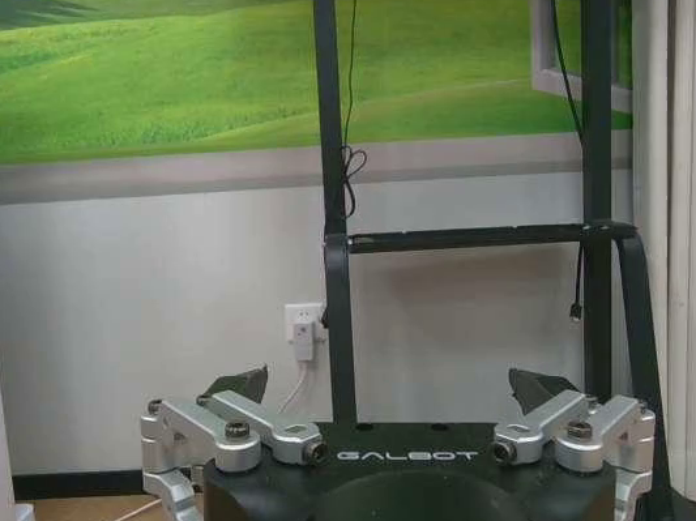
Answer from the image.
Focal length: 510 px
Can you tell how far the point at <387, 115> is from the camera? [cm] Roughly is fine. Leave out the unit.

110

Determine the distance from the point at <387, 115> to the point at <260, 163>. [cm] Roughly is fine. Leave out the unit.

29

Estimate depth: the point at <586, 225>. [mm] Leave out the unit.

940

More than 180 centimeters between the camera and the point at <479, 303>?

Nope

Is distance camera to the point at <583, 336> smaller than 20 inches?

Nope

